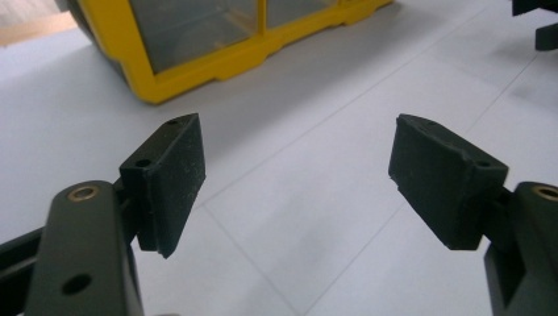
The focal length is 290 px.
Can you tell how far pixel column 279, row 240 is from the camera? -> 0.178 meters
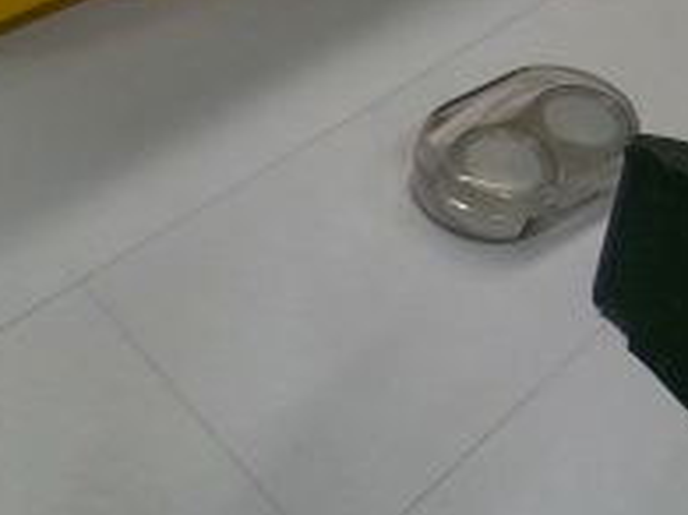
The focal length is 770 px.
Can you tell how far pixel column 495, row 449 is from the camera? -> 0.175 meters
